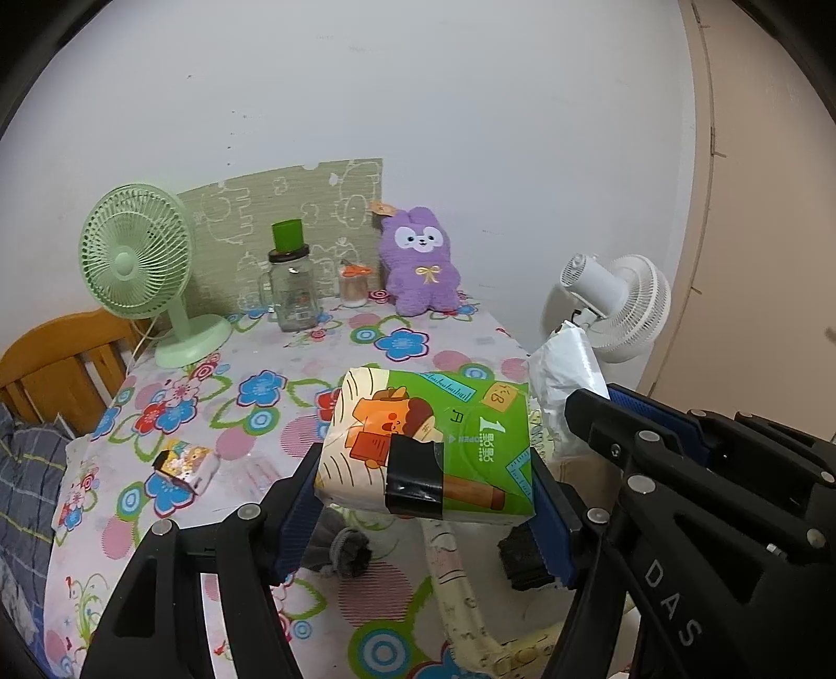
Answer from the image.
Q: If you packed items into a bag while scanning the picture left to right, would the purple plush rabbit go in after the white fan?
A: no
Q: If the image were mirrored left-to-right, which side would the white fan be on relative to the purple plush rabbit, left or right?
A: left
